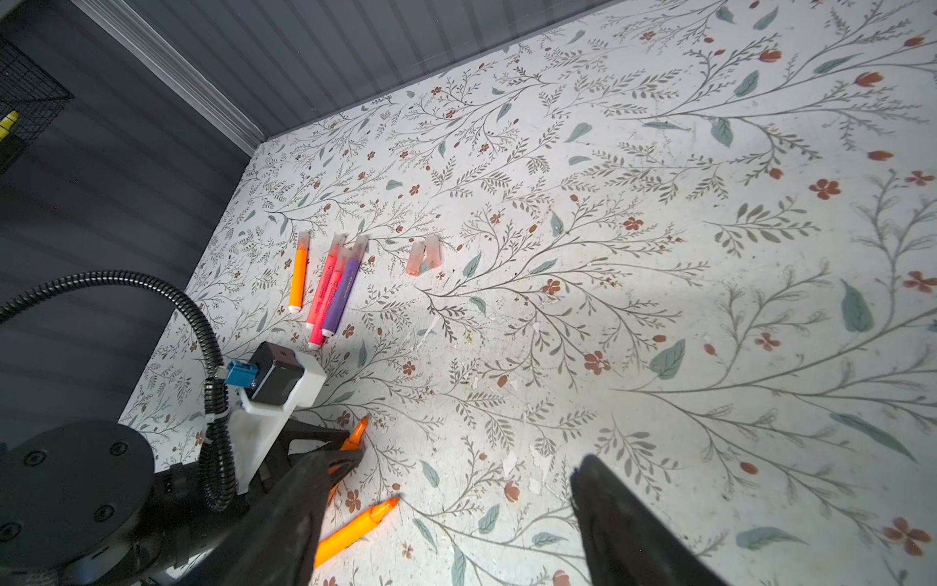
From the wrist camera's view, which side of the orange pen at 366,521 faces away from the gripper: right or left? left
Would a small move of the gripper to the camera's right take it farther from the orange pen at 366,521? yes
